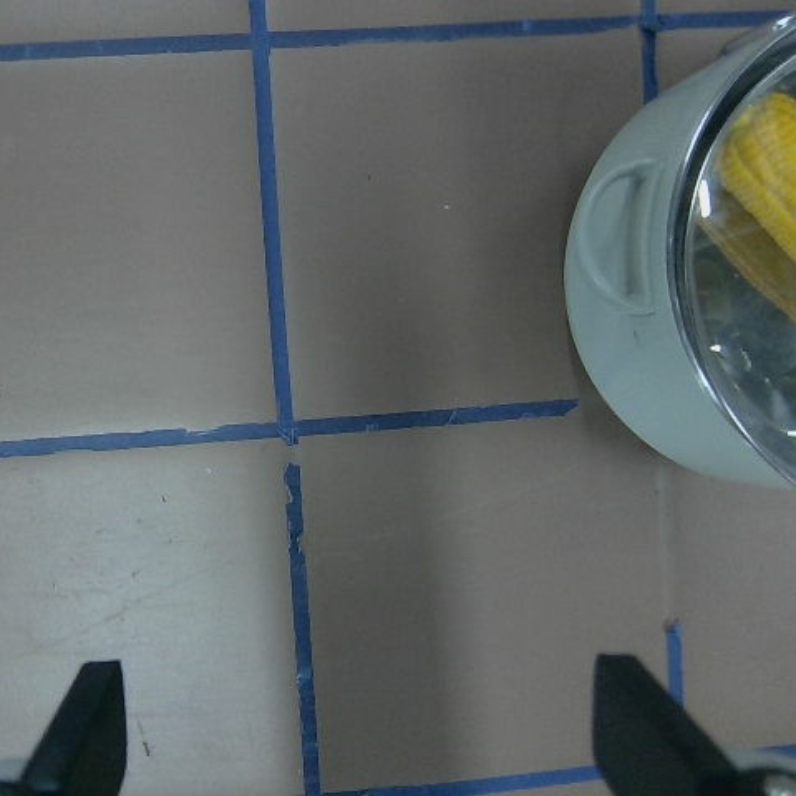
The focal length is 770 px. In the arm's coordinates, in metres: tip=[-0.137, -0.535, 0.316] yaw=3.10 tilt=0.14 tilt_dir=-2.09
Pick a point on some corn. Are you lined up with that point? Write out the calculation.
Corn: at (743, 241)
Going straight down, the gripper lands at: (286, 497)
Error right in the picture: about 0.265 m
Error up in the picture: about 0.147 m
Picture right, in the arm's axes = (cos(yaw), sin(yaw)) = (cos(3.10), sin(3.10)) = (-0.999, 0.042)
Picture up, in the arm's axes = (-sin(yaw), cos(yaw)) = (-0.042, -0.999)
Move = error right * picture right + error up * picture up = 0.265 * (-0.999, 0.042) + 0.147 * (-0.042, -0.999) = (-0.271, -0.136) m
New position = tip + move = (-0.137, -0.535) + (-0.271, -0.136) = (-0.408, -0.671) m
Length of the move = sqrt((-0.271)^2 + (-0.136)^2) = 0.303 m
Lined up (within 0.02 m)? 0.303 >= 0.02, so no
